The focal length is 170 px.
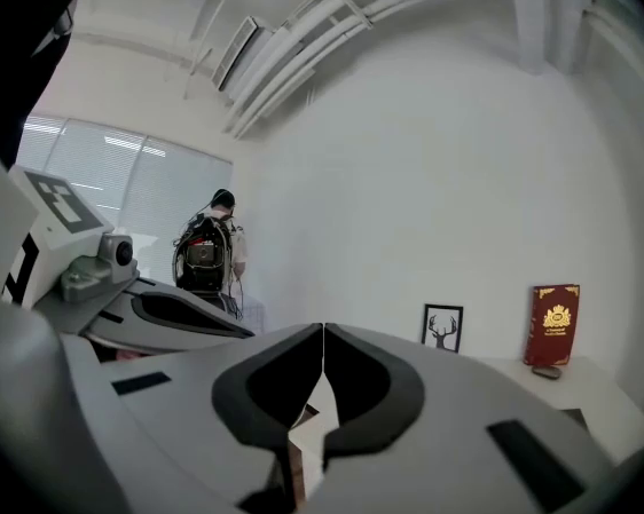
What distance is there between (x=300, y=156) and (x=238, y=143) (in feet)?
4.228

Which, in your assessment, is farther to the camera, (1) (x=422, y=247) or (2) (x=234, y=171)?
(2) (x=234, y=171)

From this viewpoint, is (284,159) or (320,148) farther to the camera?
(284,159)

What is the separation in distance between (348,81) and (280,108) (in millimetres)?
1171

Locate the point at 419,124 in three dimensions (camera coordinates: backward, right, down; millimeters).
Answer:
(-636, 483, -649)

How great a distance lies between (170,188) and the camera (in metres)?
1.424

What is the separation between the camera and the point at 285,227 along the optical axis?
4.420 feet

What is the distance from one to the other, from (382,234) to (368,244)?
8.7cm

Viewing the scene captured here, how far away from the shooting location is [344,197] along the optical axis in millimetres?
958

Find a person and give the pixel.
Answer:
(214, 245)

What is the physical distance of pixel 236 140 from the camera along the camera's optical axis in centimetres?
186.6

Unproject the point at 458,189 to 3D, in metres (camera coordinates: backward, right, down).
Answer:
(-0.546, 0.548, -0.262)

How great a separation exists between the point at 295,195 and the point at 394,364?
53.41 inches

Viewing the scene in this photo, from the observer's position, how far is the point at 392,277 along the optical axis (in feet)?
2.436

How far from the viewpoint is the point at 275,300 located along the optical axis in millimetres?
1388

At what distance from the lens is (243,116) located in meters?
1.521

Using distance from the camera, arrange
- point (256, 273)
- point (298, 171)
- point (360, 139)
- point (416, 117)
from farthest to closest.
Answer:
point (256, 273)
point (298, 171)
point (360, 139)
point (416, 117)

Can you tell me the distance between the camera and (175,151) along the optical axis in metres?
1.402
